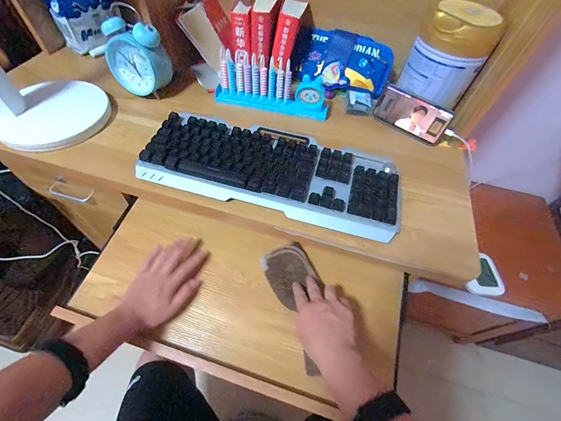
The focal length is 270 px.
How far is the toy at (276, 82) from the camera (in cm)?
57.2
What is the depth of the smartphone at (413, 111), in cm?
56.1
